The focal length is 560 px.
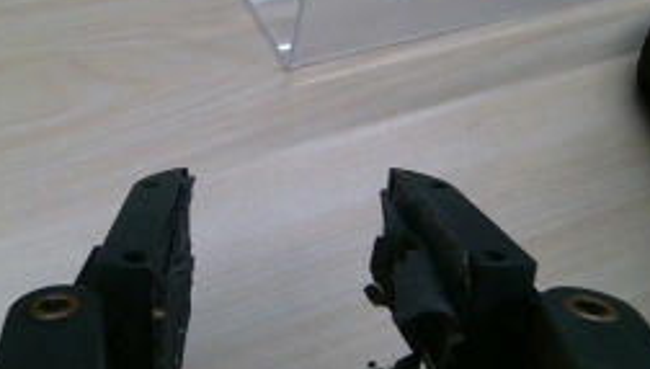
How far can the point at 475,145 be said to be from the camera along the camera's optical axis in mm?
211

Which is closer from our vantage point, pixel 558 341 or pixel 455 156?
pixel 558 341

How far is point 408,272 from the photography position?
93 mm

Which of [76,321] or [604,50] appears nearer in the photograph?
[76,321]

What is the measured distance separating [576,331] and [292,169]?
126mm

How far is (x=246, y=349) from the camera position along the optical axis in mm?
152

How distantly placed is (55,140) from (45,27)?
5.7cm

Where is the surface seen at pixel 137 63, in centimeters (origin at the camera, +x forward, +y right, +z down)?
(20.1, -7.0, -4.5)

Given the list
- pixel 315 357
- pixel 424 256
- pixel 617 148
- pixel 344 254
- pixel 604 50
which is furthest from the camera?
pixel 604 50

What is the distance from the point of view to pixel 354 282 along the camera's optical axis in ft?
0.559

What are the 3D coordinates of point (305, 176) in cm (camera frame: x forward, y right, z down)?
(18.8, -0.7, -0.3)

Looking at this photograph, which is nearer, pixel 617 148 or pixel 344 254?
pixel 344 254

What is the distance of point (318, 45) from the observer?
208 mm

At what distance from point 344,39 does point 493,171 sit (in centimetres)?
7.2

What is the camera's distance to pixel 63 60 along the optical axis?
19.5 centimetres

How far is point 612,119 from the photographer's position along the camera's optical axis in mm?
233

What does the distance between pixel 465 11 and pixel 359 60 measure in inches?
1.88

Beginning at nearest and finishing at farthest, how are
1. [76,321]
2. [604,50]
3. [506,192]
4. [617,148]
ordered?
[76,321]
[506,192]
[617,148]
[604,50]

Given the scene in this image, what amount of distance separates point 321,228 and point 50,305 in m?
0.116

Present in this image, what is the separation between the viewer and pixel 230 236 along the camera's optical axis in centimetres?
17.0

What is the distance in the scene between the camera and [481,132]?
215 millimetres

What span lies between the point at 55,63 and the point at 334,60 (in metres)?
0.106

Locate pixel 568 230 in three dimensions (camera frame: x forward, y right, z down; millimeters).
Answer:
(198, 79, 15)
